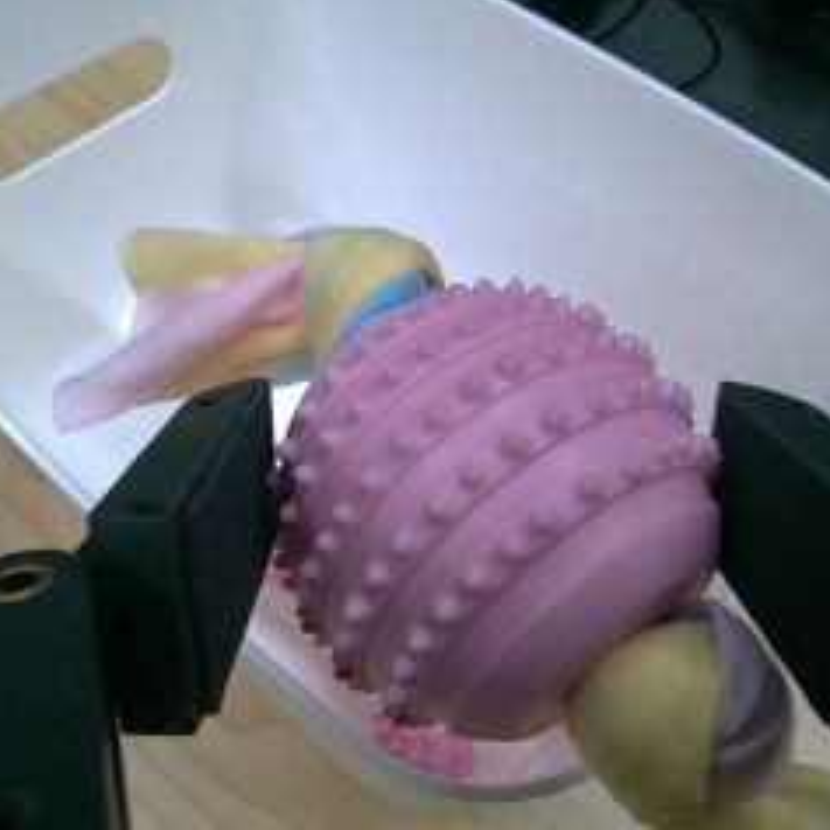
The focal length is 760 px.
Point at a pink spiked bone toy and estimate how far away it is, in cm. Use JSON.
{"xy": [499, 513], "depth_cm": 7.8}
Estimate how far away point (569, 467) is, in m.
0.080
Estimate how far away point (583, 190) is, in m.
0.250
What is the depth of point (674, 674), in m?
0.077
